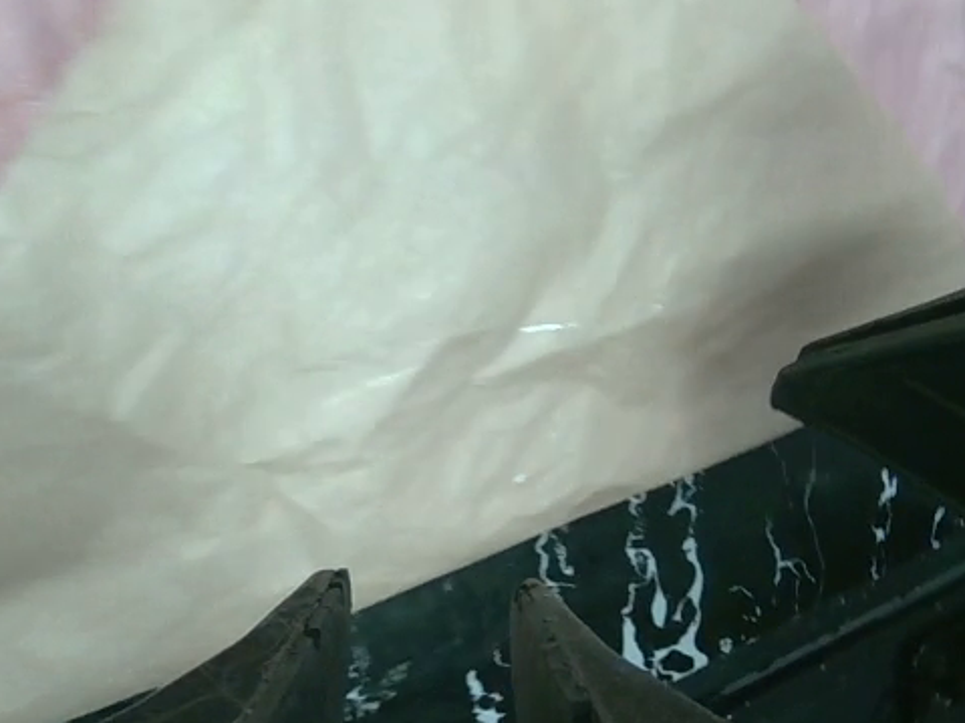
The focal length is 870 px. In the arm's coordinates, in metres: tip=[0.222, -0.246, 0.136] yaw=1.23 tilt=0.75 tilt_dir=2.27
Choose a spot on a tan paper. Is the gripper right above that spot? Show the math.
Tan paper: pixel (403, 260)
Spot straight below the gripper: (259, 462)
Gap right in the image ≈ 0.034 m
Gap up in the image ≈ 0.056 m
Image right, in the arm's axes = (cos(yaw), sin(yaw)) = (cos(1.23), sin(1.23)) = (0.334, 0.942)
Image up, in the arm's axes = (-sin(yaw), cos(yaw)) = (-0.942, 0.334)
Move = gap right · image right + gap up · image up = 0.034 · (0.334, 0.942) + 0.056 · (-0.942, 0.334) = (-0.041, 0.051) m
Goal = tip + move = (0.222, -0.246) + (-0.041, 0.051) = (0.181, -0.195) m
Length of the move = √((-0.041)² + 0.051²) = 0.065 m
Lined up (within 0.02 m)? 0.065 ≥ 0.02, so no
